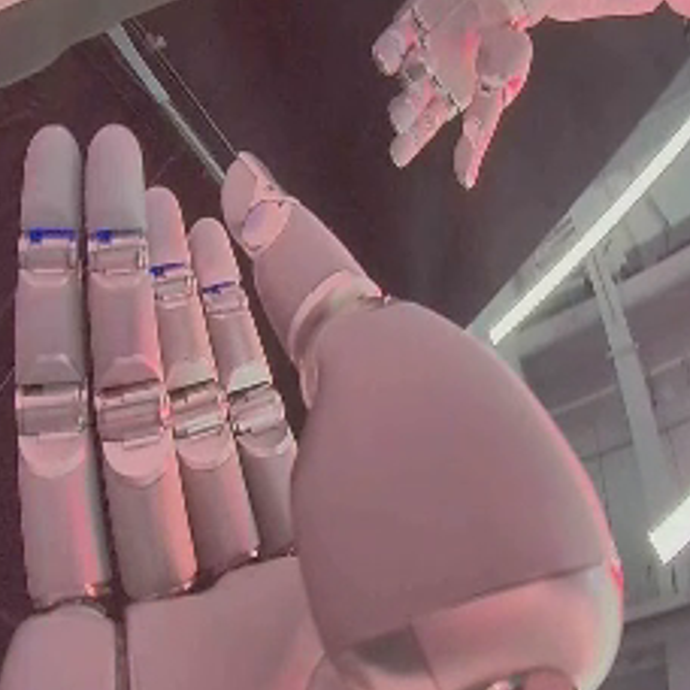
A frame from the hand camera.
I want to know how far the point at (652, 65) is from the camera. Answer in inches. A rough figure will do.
The depth of the point at (652, 65) is 45 in.

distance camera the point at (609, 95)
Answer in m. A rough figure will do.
In this image, the depth of the point at (609, 95) is roughly 1.19 m.

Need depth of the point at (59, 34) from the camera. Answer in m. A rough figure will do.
The distance from the camera to the point at (59, 34) is 0.24 m.

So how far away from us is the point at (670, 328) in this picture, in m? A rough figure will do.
The point at (670, 328) sits 2.34 m from the camera.

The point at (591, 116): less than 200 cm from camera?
yep

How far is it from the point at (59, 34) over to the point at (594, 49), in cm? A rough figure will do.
In the real scene, the point at (59, 34) and the point at (594, 49) are separated by 151 cm, point to point.

